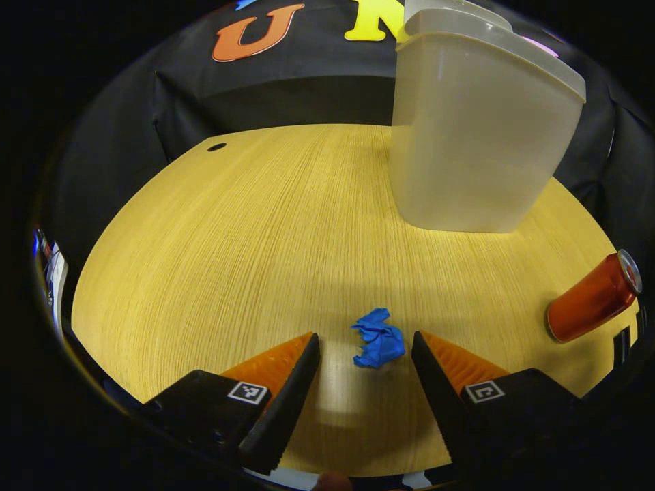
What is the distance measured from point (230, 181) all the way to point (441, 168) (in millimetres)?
301

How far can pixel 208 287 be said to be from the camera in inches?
7.19

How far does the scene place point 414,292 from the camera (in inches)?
6.48

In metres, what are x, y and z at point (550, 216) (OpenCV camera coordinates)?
(0.365, -0.061, 0.219)

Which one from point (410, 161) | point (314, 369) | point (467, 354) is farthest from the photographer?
point (410, 161)

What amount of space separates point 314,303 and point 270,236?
0.096m

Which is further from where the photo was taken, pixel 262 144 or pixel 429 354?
pixel 262 144

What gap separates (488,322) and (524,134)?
18.6 centimetres

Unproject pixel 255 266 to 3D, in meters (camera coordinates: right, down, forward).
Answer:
(-0.068, 0.022, 0.196)

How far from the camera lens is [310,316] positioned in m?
0.159

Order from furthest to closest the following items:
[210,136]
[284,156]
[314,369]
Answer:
[210,136], [284,156], [314,369]

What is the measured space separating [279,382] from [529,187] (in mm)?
272

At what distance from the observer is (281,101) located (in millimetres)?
481

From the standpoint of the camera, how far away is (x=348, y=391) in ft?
0.383

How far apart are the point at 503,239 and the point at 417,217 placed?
11.4 centimetres

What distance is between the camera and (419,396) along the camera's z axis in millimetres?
106

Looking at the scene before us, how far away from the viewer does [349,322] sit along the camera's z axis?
0.501 feet

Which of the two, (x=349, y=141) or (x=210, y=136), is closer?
(x=349, y=141)

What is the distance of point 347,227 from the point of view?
223 mm

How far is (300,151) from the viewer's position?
0.373 metres

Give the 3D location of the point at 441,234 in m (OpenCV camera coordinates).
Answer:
(0.120, -0.013, 0.208)

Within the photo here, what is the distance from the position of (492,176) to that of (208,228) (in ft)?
1.016

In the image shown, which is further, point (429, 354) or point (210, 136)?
point (210, 136)
